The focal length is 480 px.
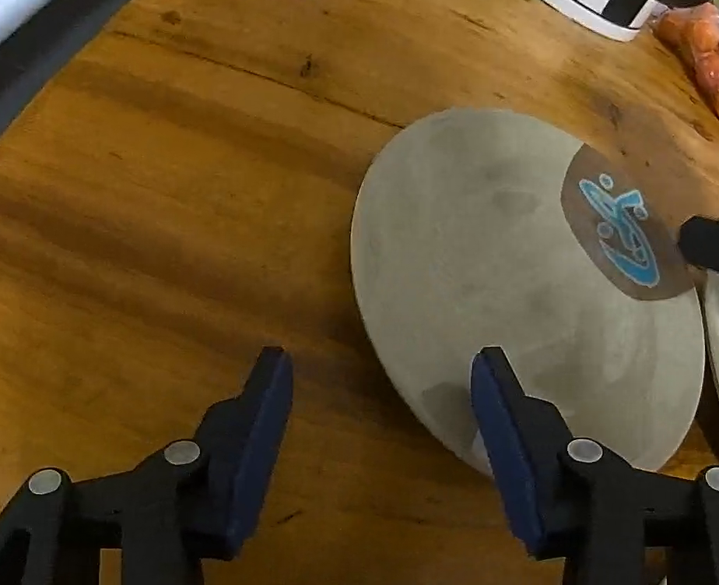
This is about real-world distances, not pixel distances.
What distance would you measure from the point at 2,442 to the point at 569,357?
0.589ft

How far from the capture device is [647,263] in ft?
0.573

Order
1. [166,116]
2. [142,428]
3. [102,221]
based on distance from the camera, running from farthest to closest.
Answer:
[166,116] → [102,221] → [142,428]

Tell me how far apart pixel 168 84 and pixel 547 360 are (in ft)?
0.572

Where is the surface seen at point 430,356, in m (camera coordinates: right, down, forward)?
(0.020, 0.018, 0.131)

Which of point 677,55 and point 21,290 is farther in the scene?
point 677,55

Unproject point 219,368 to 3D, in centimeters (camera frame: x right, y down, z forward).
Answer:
(-3.9, 2.2, 12.9)

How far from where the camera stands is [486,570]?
12.2 cm

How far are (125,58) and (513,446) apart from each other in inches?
7.75

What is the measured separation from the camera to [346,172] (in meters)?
0.170

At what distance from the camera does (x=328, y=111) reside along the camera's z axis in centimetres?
18.1

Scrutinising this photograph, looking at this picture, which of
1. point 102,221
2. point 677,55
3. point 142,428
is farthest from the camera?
point 677,55

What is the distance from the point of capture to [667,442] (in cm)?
13.6

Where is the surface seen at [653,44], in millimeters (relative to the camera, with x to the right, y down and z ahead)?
(283, -231, 349)

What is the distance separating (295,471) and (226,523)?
0.057 meters

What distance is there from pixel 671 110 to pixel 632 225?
0.633ft

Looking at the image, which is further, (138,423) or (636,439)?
(636,439)

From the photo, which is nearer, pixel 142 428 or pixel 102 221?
pixel 142 428

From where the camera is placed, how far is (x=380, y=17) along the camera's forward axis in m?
0.223

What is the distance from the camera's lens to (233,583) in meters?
0.105

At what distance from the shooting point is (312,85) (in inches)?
7.32

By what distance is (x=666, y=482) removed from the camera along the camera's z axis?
0.224ft

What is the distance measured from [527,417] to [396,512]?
0.057m
